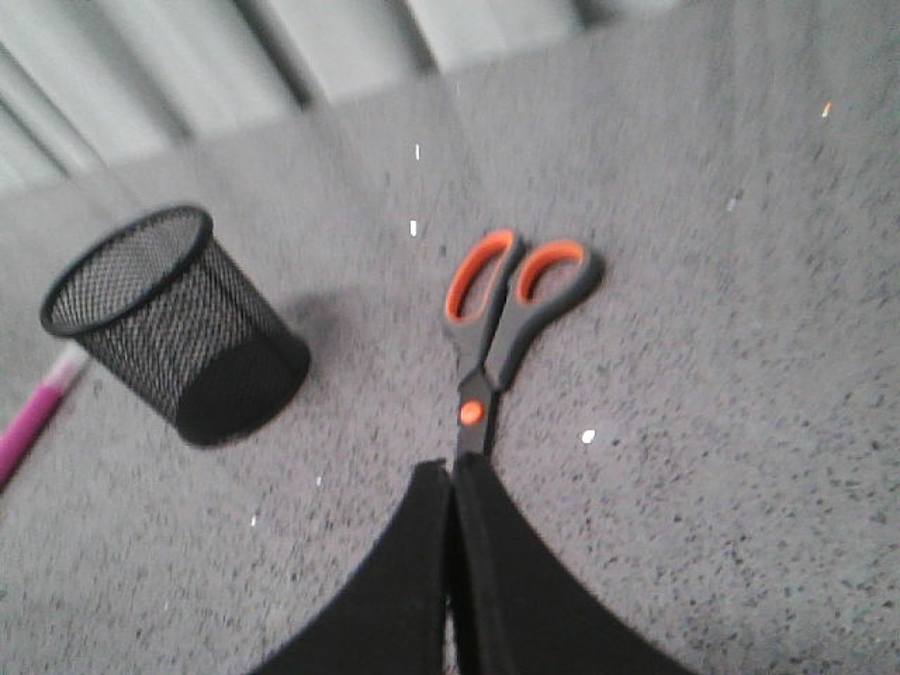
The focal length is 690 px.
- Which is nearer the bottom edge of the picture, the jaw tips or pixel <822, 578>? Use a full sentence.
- Pixel <822, 578> is nearer the bottom of the picture than the jaw tips.
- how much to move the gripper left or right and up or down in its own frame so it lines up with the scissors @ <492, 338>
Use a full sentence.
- In the gripper's frame, pointing the fingers straight at the scissors @ <492, 338> calls for a shift of 2.0 centimeters right and 4.8 centimeters down.
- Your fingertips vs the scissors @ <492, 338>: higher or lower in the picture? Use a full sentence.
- In the picture, the fingertips appear lower than the scissors @ <492, 338>.
